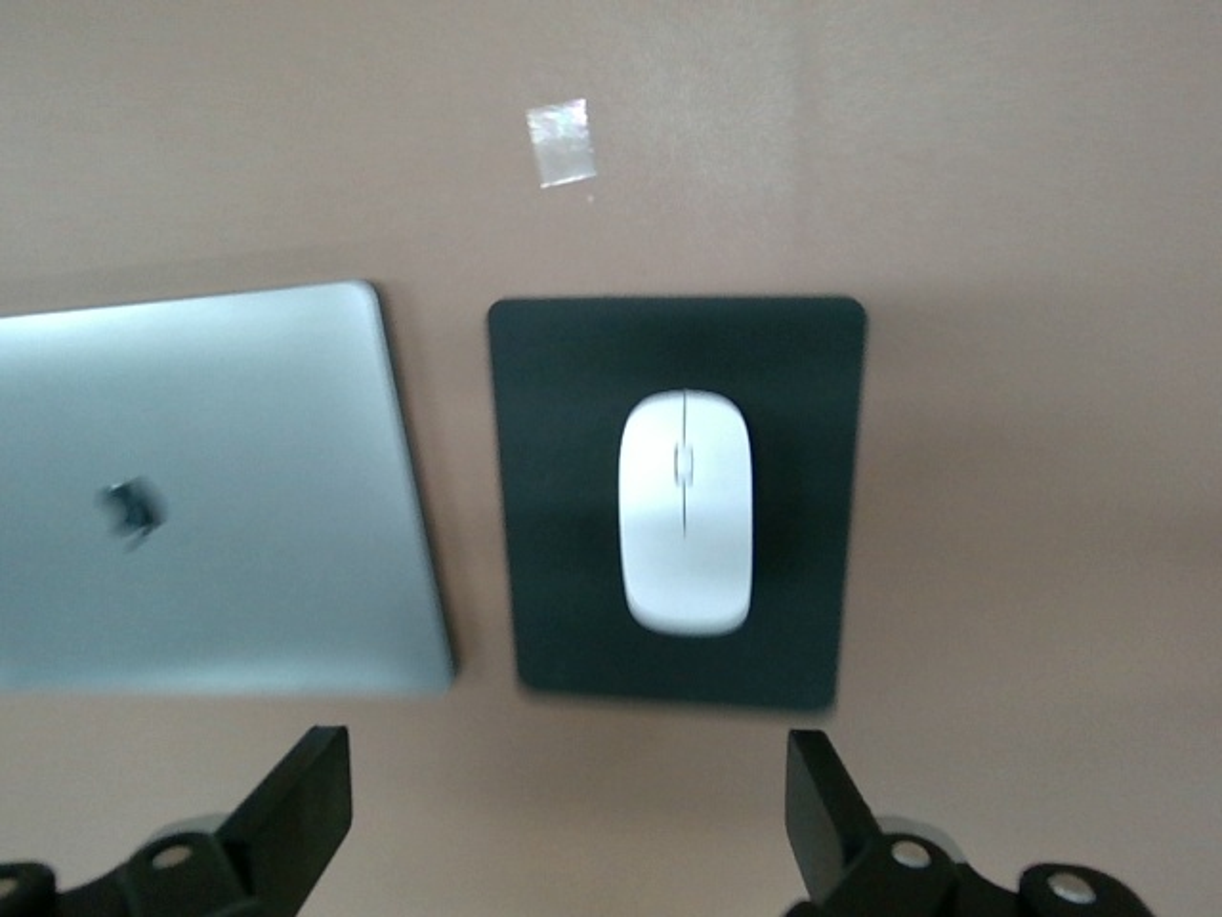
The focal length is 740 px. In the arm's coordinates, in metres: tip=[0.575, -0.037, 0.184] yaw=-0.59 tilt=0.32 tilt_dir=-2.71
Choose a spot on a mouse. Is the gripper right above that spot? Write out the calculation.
Mouse: at (684, 444)
Going straight down, the gripper lands at: (661, 465)
Offset right in the image ≈ 0.011 m
Offset up in the image ≈ 0.009 m
Image right, in the arm's axes = (cos(yaw), sin(yaw)) = (cos(-0.59), sin(-0.59)) = (0.831, -0.556)
Image up, in the arm's axes = (-sin(yaw), cos(yaw)) = (0.556, 0.831)
Move = offset right × image right + offset up × image up = 0.011 × (0.831, -0.556) + 0.009 × (0.556, 0.831) = (0.014, 0.001) m
Goal = tip + move = (0.575, -0.037) + (0.014, 0.001) = (0.589, -0.036) m
Length of the move = √(0.014² + 0.001²) = 0.014 m
Lined up (within 0.02 m)? 0.014 < 0.02, so yes
